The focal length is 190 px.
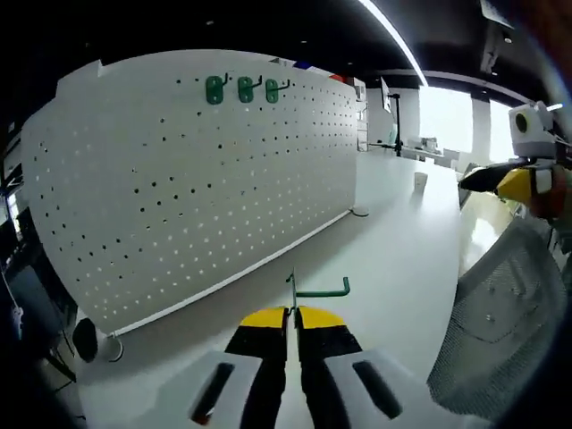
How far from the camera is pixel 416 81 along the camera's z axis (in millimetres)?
3221

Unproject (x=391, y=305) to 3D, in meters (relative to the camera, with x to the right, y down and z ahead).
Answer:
(0.162, 0.138, 0.248)

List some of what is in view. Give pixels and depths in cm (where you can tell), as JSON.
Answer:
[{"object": "pegboard", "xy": [197, 179], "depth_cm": 23.3}, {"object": "green hook", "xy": [319, 293]}]

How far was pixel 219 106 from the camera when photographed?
0.22 m

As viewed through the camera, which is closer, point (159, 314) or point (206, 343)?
point (206, 343)

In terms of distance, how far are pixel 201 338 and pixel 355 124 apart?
1.922 ft

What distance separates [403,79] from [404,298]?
5.87m

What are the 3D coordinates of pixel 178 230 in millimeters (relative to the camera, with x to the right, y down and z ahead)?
(-156, 16, 233)

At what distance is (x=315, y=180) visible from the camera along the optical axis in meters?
0.41

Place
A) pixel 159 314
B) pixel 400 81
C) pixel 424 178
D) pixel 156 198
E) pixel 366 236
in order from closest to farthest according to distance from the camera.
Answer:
pixel 156 198 → pixel 159 314 → pixel 366 236 → pixel 424 178 → pixel 400 81

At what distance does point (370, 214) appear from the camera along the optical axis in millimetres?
532

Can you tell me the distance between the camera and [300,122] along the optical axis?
1.066ft

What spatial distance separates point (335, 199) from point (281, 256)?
0.21 metres

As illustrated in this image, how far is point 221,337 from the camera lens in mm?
219

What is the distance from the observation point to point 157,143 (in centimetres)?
17.8

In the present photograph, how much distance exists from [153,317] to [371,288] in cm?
37.9

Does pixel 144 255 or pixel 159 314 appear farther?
pixel 159 314

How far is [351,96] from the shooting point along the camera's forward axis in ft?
1.34
